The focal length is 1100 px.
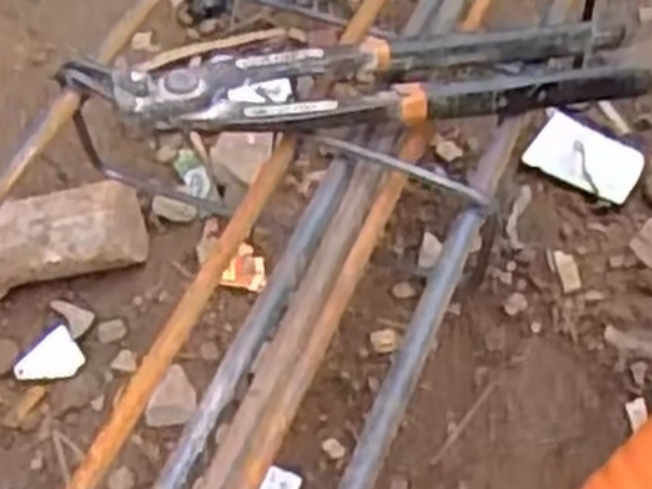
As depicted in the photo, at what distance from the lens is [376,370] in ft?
2.047

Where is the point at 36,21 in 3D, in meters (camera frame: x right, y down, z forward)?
(-0.202, -0.156, 0.760)

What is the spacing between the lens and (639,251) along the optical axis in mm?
673

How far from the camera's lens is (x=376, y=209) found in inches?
16.99

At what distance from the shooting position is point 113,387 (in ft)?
2.023

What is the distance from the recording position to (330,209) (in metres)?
0.430

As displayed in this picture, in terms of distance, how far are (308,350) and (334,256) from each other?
0.138ft

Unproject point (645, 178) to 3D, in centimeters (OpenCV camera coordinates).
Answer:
(20.3, -4.3, 69.9)

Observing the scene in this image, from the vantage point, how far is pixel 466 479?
23.08 inches

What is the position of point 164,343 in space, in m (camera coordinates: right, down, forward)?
(-0.056, 0.034, 0.391)

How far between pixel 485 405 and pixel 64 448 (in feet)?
0.744

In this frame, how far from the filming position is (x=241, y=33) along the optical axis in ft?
2.519

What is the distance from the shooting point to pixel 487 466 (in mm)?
592

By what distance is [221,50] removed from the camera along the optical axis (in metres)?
0.755

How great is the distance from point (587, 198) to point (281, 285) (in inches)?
13.45
